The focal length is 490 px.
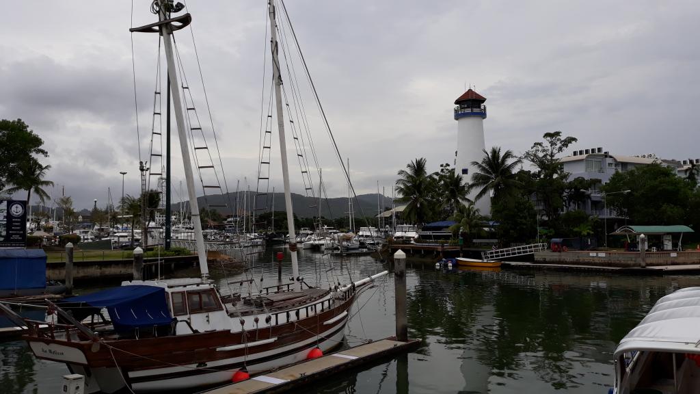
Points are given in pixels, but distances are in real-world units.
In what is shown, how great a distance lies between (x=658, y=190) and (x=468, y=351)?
54056mm

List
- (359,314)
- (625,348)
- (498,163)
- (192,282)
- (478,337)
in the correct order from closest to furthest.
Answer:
(625,348) → (192,282) → (478,337) → (359,314) → (498,163)

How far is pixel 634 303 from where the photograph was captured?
3278 cm

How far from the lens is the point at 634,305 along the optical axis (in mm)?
32062

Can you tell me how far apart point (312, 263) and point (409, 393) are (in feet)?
178

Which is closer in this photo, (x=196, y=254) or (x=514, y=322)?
(x=514, y=322)

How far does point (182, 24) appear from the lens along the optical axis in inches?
751

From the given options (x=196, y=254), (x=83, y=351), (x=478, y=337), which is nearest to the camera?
(x=83, y=351)

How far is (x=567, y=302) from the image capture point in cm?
3381

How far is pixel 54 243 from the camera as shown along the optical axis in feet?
218

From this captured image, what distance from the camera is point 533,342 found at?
922 inches

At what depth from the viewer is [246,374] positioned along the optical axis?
16.7 m

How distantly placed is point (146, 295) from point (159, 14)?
10.7m

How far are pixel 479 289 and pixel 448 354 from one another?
69.0 feet

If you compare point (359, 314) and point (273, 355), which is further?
point (359, 314)

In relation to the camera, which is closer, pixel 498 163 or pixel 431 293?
pixel 431 293

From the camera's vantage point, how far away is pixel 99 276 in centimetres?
4403

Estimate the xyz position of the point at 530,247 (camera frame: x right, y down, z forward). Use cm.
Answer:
(2215, 626, 6025)

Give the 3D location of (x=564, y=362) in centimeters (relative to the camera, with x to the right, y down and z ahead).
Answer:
(876, 678, 2003)

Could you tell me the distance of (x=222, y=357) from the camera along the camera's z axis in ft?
53.9

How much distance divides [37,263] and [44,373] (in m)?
14.0

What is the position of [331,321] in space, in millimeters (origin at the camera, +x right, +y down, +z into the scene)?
(-813, 5394, 21188)

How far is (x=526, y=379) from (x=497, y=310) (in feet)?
44.5
